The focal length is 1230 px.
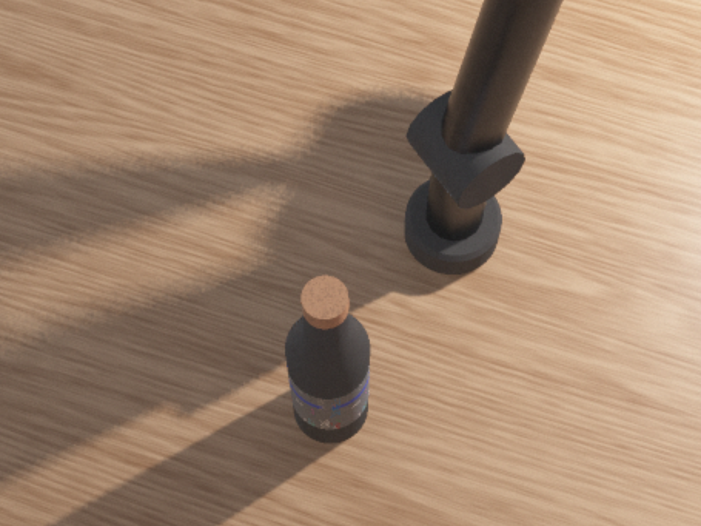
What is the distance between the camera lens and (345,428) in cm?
94.5

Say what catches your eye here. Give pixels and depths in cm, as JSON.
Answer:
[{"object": "bottle", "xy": [328, 364], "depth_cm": 83.0}]

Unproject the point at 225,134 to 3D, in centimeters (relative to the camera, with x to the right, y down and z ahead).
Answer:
(-11.0, -11.3, 108.9)

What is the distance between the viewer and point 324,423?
36.40 inches

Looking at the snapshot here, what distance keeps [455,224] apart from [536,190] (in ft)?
0.400

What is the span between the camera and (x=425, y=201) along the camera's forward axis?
3.357 feet

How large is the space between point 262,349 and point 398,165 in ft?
0.672

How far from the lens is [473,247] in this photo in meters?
1.006

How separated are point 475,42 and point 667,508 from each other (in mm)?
405

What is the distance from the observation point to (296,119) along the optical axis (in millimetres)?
1096

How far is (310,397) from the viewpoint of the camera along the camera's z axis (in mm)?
874

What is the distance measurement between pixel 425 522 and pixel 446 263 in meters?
0.210

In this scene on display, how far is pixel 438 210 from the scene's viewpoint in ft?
3.191

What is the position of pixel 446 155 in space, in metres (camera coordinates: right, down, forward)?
(0.069, -0.078, 0.890)

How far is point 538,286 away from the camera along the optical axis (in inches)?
40.54
